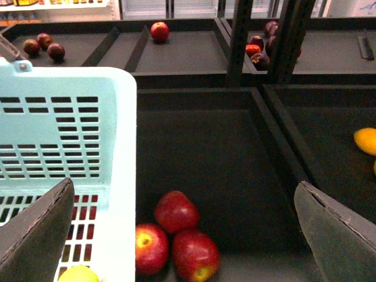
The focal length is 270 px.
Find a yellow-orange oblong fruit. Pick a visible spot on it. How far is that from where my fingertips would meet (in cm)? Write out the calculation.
Where the fingertips would meet: at (183, 189), depth: about 10.0 cm
Yellow-orange oblong fruit: at (366, 141), depth: about 68.6 cm
Ahead = object depth - fingertip depth = 68.6 - 10.0 = 58.6 cm
Right of the fingertips: about 51.8 cm
Down from the fingertips: about 0.8 cm
Total distance = sqrt(ahead^2 + right^2 + down^2) = sqrt(58.6^2 + 51.8^2 + 0.8^2) = 78.2 cm
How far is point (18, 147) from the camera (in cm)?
34.8
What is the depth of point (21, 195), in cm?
39.0
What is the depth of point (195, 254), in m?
0.422
